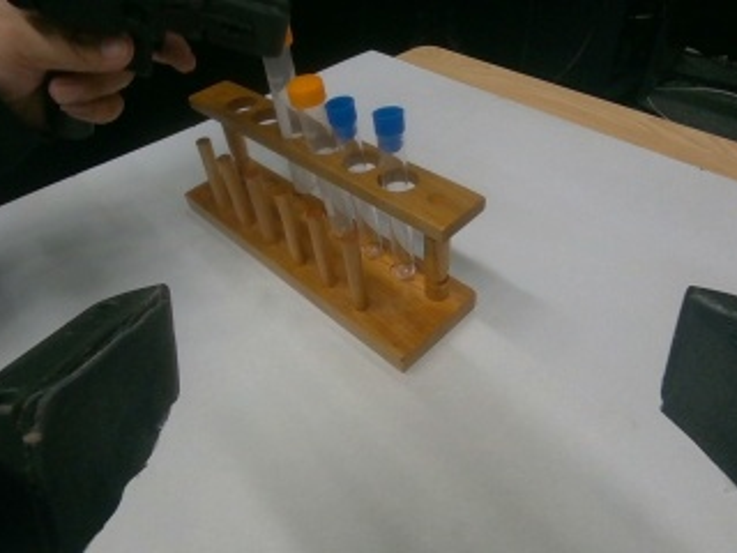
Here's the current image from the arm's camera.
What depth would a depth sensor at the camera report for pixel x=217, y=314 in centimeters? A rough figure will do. about 33 cm
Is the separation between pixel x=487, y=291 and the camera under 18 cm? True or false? false
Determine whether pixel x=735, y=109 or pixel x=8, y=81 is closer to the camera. pixel x=8, y=81
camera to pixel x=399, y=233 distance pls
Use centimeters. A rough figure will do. about 29 cm
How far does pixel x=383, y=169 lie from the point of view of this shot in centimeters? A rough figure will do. about 28 cm
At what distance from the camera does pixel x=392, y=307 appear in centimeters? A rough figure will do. about 30 cm
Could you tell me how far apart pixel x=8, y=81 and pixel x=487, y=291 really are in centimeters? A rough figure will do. about 30 cm
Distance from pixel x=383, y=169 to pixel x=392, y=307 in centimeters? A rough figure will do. about 8 cm
